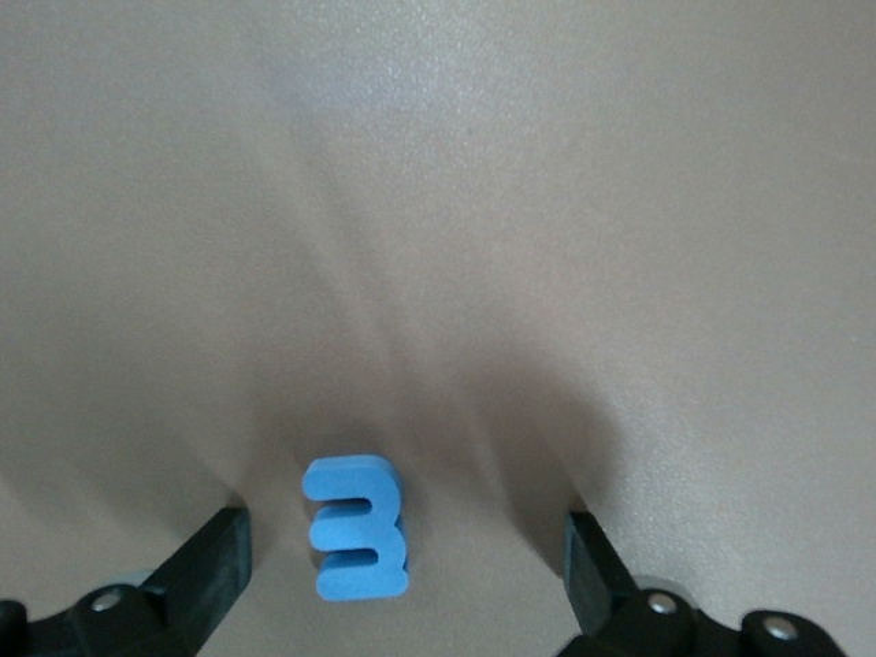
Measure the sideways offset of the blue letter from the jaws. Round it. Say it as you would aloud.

left one centimetre

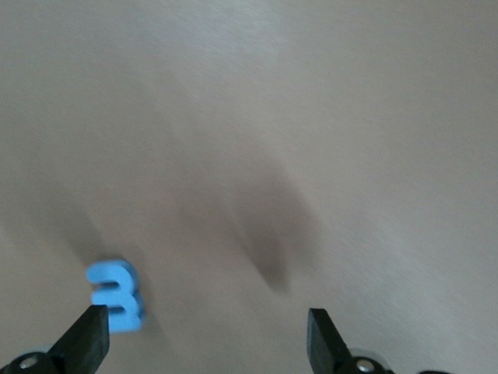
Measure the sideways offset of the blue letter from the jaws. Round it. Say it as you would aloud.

left five centimetres

